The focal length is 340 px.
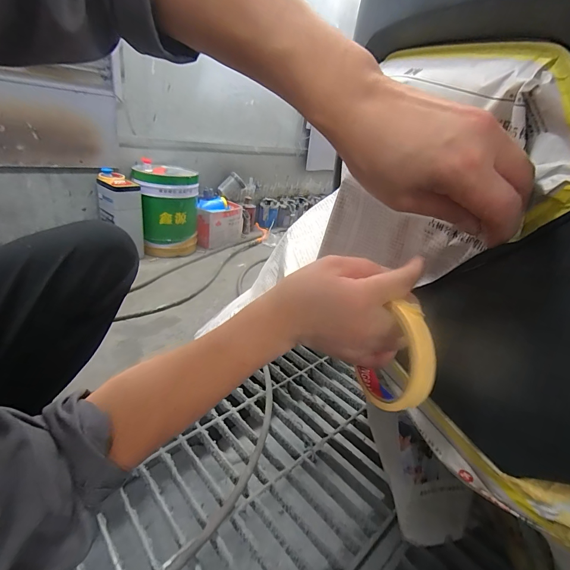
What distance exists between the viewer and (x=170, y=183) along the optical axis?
1364 millimetres

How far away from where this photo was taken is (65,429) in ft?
0.904

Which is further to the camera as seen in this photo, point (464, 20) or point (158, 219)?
point (158, 219)

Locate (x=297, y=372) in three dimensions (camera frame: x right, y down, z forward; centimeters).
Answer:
(3.3, 23.5, 90.8)

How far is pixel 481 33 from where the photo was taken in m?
0.265

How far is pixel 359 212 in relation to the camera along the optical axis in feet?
1.180

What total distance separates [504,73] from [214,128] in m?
1.664

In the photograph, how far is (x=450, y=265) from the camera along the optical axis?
30.1 centimetres

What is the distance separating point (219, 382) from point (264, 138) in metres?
1.807

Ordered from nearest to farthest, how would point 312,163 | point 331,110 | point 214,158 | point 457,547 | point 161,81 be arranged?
point 331,110 < point 457,547 < point 161,81 < point 214,158 < point 312,163

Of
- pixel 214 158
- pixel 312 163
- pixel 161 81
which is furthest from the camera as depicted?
pixel 312 163

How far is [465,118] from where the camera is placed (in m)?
0.199

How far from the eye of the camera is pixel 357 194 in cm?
35.6

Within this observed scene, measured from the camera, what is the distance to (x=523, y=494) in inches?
9.91

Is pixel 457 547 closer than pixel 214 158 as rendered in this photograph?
Yes

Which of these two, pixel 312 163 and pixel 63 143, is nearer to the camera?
pixel 63 143

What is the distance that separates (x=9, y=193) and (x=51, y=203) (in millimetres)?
133

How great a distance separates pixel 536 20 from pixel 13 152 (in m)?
1.486

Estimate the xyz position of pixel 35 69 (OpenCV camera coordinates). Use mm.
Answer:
(-890, -769, 1205)

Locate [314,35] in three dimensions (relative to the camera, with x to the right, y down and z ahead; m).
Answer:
(0.018, -0.155, 0.210)

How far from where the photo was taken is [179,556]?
48.7cm

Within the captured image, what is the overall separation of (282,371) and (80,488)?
670 millimetres

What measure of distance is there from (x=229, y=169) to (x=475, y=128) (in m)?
1.776
